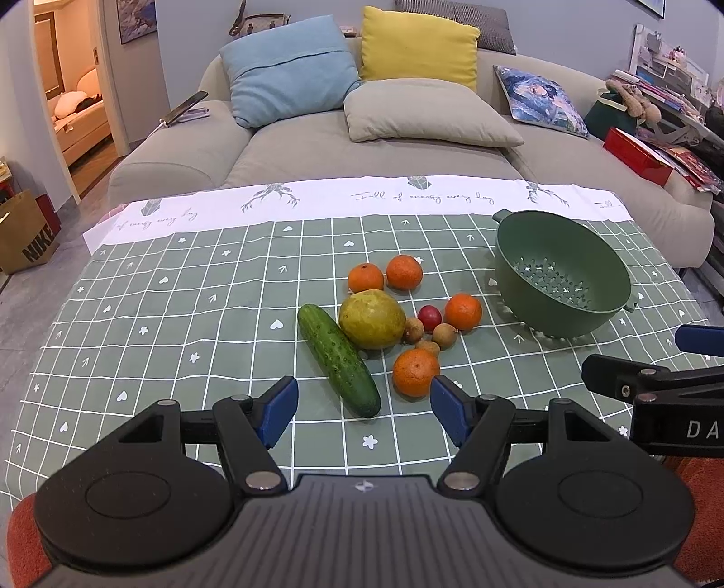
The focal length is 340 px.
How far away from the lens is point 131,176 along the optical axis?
2.032 feet

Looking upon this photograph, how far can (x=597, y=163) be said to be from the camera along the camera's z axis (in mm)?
800

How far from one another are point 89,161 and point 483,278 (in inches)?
141.24

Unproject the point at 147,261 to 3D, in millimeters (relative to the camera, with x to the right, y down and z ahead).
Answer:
(-356, -68, 472)

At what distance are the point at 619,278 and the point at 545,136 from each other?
785 mm

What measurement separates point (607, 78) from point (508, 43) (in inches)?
27.42

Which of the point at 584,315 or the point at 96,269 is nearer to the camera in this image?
the point at 584,315

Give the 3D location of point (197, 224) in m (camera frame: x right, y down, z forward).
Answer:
(-0.297, -0.141, 0.542)

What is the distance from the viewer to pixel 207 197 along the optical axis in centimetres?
60.5

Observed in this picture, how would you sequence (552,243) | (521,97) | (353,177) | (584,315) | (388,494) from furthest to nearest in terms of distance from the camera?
(521,97) > (353,177) > (552,243) > (584,315) > (388,494)

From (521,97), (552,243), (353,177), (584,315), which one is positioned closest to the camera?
(584,315)

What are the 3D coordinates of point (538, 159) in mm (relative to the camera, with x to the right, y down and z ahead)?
(474, -388, 767)

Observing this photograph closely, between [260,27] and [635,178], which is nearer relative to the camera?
[635,178]

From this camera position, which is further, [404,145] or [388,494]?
[404,145]

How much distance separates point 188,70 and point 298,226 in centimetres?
125.5

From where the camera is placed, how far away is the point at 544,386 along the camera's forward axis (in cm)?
32.5

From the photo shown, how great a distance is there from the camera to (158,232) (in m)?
0.53

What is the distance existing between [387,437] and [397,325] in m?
0.11

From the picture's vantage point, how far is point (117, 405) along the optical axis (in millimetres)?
296

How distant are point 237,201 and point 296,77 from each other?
23.88 inches

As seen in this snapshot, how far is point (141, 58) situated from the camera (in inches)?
62.25

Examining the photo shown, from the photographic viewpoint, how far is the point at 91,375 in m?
0.32

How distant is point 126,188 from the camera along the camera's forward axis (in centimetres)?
63.1
